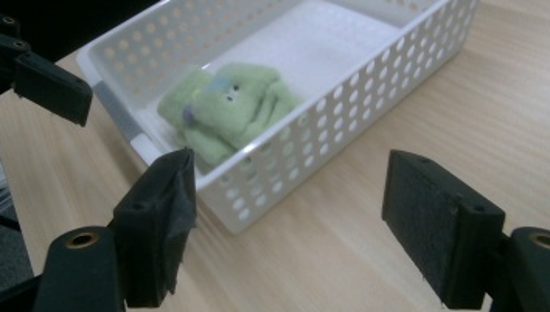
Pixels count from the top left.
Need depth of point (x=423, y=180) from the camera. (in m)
It's about 0.082 metres away.
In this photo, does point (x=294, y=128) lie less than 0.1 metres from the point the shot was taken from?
no
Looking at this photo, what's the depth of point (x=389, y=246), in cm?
About 22.0 centimetres from the camera.
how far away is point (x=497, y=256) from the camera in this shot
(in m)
0.069 metres, roughly.
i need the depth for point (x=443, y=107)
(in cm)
It's about 27.6 centimetres away.
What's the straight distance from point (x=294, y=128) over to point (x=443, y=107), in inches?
Roughly 5.7 inches in a straight line.
